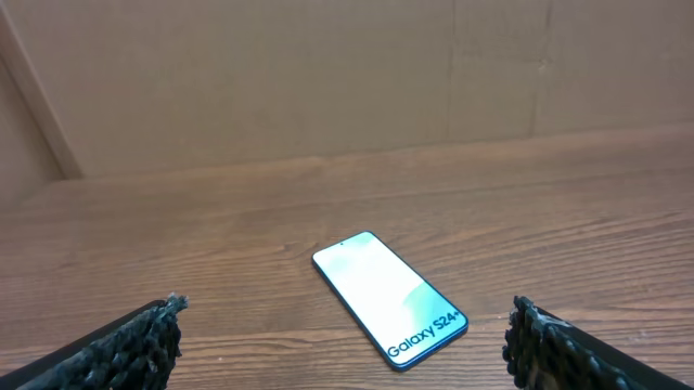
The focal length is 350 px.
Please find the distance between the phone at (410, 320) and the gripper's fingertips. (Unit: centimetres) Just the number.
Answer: 21.3
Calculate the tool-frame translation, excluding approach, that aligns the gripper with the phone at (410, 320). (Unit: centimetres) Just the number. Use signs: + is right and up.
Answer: (5.2, -14.7)
